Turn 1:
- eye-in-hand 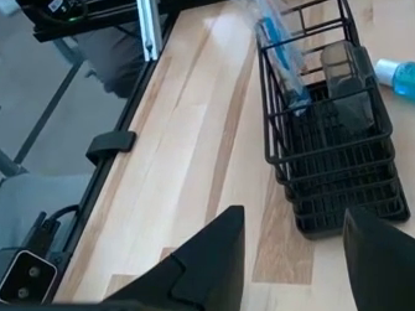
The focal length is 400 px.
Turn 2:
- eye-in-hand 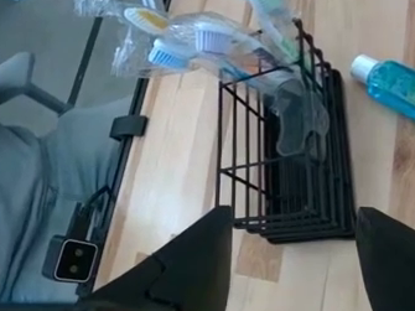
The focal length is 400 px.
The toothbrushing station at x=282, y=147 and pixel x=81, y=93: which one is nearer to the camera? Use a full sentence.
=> Of the toothbrushing station at x=282, y=147 and pixel x=81, y=93, the lower depth value goes to the toothbrushing station at x=282, y=147.
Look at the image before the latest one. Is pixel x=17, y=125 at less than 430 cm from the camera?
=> Yes.
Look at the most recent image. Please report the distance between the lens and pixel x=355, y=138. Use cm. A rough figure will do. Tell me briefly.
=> Pixel x=355, y=138 is at a depth of 35 cm.
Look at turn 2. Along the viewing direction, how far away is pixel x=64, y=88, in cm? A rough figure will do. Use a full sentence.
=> Judging by eye, pixel x=64, y=88 is 228 cm from the camera.
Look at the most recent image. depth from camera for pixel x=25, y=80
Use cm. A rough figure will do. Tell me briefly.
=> The depth of pixel x=25, y=80 is 91 cm.
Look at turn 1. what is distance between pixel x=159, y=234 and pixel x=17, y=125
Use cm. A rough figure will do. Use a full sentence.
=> Taking depth into account, pixel x=159, y=234 and pixel x=17, y=125 are 220 cm apart.
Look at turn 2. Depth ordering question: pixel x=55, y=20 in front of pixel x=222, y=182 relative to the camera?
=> No.
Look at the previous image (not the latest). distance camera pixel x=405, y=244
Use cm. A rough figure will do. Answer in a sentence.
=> The distance from the camera to pixel x=405, y=244 comes out to 7 cm.
